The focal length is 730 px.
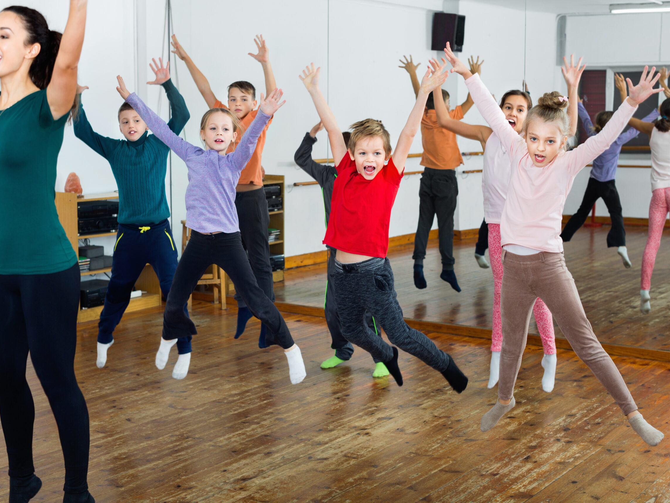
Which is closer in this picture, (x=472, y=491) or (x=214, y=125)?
(x=472, y=491)

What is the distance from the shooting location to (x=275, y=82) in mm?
6155

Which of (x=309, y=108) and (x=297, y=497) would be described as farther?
(x=309, y=108)

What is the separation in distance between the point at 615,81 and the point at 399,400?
239cm

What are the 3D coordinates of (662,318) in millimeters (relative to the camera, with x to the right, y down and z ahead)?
(2215, 456, 4955)

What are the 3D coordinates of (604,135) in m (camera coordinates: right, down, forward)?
(1.02, -0.44, 2.78)

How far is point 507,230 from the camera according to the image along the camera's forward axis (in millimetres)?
3046

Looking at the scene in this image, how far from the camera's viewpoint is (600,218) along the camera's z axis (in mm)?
4742

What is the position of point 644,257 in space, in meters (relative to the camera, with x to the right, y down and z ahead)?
(2.02, 0.04, 4.77)

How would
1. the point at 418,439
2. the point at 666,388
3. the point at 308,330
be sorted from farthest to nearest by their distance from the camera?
the point at 308,330
the point at 666,388
the point at 418,439

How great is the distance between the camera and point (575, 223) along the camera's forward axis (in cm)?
477

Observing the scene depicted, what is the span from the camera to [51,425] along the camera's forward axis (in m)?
3.56

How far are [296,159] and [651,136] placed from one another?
2.23 meters

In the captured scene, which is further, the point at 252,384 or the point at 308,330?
the point at 308,330

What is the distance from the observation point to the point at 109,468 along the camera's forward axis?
10.0ft

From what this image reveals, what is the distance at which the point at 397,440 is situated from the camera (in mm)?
3372

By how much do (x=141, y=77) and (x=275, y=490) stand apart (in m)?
4.48

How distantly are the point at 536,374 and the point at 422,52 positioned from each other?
93.8 inches

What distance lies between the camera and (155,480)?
2.94m

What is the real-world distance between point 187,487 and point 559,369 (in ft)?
8.30

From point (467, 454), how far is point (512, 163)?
4.20 feet

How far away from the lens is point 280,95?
3.51 meters

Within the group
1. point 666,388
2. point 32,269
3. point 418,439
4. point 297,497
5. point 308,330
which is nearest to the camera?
point 32,269
